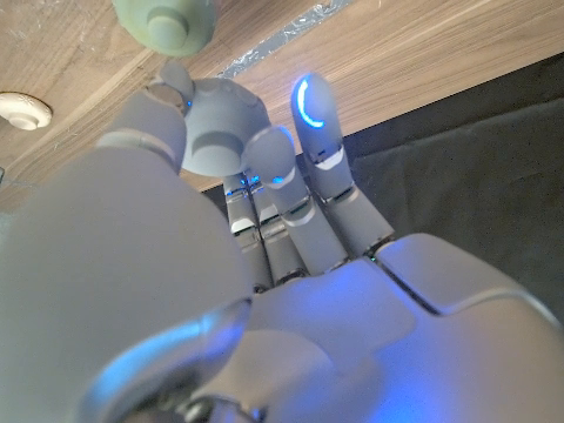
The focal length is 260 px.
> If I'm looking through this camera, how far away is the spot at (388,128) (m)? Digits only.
0.474
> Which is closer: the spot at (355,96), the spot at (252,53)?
spot at (252,53)
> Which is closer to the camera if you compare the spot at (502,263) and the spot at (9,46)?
spot at (9,46)
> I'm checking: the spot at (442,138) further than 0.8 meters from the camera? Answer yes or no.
No
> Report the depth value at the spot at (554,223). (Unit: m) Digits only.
0.330
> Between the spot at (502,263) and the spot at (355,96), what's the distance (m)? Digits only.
0.294
